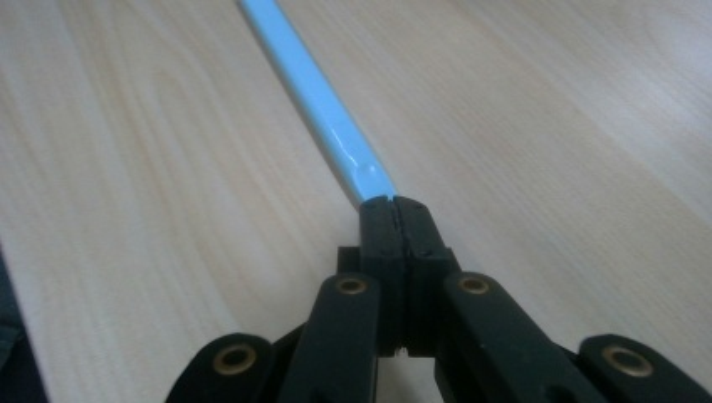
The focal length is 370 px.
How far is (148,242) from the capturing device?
112mm

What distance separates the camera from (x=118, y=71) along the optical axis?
0.137 metres

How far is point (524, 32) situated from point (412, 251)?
4.88 inches

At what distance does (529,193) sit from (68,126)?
0.161m

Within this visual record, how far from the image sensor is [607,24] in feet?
0.502

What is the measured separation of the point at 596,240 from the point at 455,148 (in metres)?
0.054

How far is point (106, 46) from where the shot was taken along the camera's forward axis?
142mm

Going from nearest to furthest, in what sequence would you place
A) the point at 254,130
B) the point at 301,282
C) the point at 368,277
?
the point at 368,277
the point at 301,282
the point at 254,130

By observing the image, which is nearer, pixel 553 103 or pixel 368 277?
pixel 368 277

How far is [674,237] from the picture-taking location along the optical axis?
0.117 m

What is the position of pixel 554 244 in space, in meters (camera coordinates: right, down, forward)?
(0.063, 0.014, 0.115)

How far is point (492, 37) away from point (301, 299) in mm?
127

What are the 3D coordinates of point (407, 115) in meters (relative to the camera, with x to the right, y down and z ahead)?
(0.019, -0.031, 0.133)

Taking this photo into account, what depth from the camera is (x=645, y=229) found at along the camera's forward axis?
118mm

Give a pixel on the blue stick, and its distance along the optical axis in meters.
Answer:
(314, 104), 0.129 meters

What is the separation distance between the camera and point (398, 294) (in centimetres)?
7.4

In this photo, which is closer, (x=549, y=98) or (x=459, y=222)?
(x=459, y=222)

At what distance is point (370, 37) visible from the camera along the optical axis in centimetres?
14.7
